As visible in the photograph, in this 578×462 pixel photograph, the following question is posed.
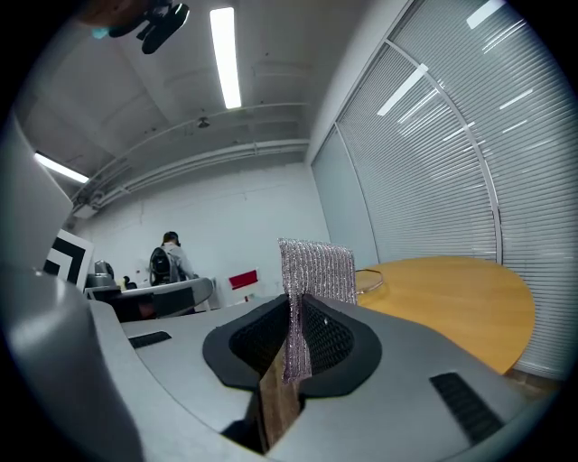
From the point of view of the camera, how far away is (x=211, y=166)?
246.0cm

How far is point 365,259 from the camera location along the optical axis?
1543 mm

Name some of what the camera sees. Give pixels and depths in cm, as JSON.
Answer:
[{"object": "lid", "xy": [368, 281], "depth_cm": 72.2}]

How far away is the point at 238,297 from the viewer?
121.5 cm

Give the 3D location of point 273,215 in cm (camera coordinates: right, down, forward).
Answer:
(-43.3, -27.7, 252.9)

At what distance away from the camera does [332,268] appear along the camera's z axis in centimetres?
12.1

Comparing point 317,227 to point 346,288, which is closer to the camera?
point 346,288

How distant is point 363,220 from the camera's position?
1.470m

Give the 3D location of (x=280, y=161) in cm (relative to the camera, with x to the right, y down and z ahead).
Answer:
(-33.7, -145.1, 271.5)

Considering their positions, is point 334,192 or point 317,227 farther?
point 317,227

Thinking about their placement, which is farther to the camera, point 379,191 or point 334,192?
point 334,192

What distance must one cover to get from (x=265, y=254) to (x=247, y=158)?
2.048m

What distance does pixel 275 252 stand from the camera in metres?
2.450

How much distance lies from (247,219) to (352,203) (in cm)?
182.1

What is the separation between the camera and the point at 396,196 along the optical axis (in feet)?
3.244

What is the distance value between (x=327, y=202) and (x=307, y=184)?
0.710m

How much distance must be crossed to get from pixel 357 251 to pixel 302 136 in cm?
243.6

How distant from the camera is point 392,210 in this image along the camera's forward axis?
1059 millimetres
